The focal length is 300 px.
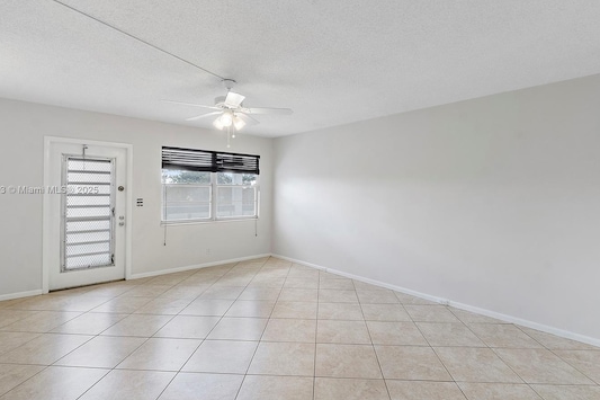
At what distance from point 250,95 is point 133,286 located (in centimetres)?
319

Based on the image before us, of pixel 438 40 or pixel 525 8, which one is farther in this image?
pixel 438 40

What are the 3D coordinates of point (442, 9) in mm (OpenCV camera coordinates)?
(903, -1197, 1774)

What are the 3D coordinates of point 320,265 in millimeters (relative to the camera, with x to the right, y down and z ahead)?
(378, 1155, 5287)

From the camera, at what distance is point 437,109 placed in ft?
12.1

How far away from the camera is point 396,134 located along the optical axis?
413 centimetres

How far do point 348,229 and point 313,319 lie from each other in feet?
6.02

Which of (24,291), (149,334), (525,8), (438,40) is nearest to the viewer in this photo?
(525,8)

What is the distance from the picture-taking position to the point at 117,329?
3.10 meters

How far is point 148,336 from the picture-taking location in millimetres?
2963

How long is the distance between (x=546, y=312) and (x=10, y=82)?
6.06 metres

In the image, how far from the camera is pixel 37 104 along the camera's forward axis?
397 cm

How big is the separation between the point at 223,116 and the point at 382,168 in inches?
95.2

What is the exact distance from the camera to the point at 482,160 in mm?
3324

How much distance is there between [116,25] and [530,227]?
409 cm

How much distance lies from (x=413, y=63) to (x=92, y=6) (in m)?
2.38

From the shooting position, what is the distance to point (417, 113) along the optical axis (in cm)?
389

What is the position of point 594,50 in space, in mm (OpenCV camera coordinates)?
(2333, -1183, 2178)

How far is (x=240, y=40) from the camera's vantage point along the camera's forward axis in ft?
7.18

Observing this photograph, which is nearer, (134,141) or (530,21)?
(530,21)

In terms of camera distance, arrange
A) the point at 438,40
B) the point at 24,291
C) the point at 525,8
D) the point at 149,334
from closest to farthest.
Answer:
the point at 525,8 < the point at 438,40 < the point at 149,334 < the point at 24,291

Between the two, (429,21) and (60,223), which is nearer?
(429,21)

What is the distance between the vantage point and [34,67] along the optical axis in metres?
2.81
